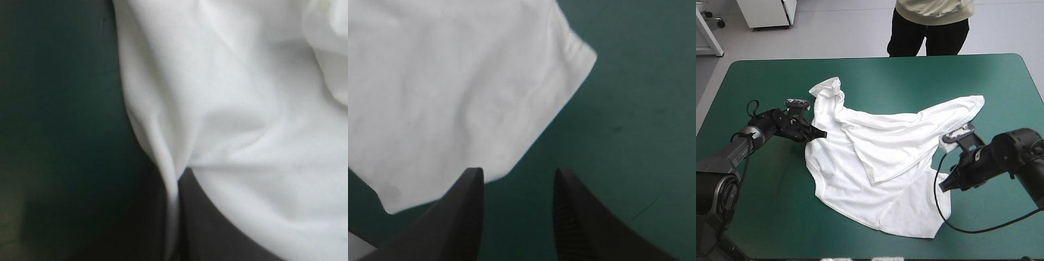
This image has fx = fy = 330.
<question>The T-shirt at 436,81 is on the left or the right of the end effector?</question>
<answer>left</answer>
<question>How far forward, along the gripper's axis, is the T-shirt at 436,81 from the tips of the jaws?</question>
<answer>13.2 centimeters</answer>
